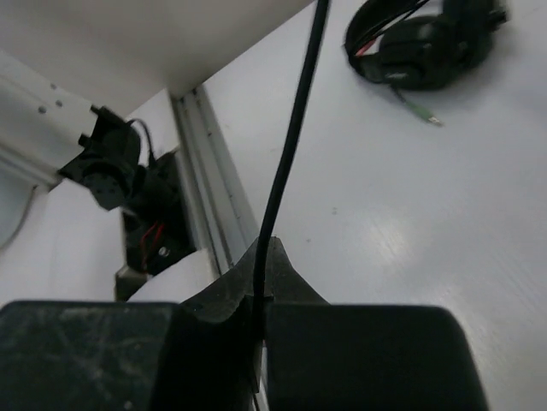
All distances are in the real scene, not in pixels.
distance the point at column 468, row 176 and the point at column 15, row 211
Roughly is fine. 81 centimeters
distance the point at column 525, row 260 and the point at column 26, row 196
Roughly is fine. 85 centimeters
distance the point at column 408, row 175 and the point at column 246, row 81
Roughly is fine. 33 centimeters
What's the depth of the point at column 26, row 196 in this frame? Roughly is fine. 70 centimeters
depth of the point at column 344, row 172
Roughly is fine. 36 centimeters
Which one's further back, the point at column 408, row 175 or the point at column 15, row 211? the point at column 15, row 211
